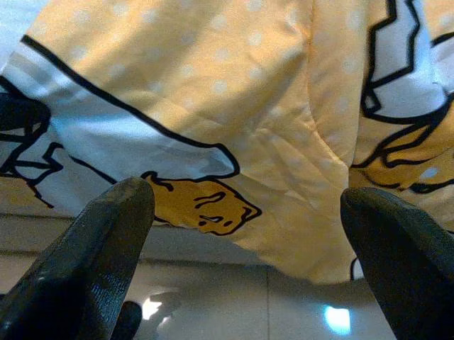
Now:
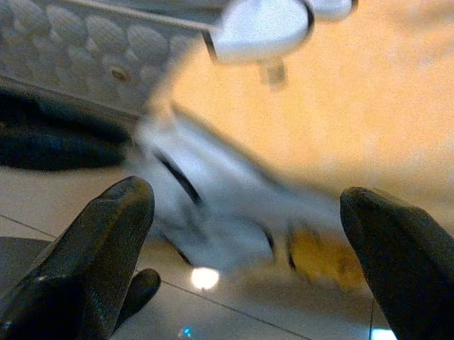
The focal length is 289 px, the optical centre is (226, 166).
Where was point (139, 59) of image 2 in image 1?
out of view
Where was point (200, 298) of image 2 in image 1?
out of view
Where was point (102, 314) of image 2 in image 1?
on the gripper
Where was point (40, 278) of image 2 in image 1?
on the gripper
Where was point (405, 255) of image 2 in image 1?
on the gripper
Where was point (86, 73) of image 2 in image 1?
out of view
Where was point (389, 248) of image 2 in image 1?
on the gripper
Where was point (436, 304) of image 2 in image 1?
on the gripper
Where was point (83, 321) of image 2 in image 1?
on the gripper
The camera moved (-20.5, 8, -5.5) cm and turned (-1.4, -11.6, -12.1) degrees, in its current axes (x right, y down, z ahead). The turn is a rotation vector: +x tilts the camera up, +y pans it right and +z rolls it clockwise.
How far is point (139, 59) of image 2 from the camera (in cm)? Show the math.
Same point in image 1: out of view, so can't triangulate
Depth: about 51.4 cm
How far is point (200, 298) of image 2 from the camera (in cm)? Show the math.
Same point in image 1: out of view, so can't triangulate
Depth: about 65.9 cm
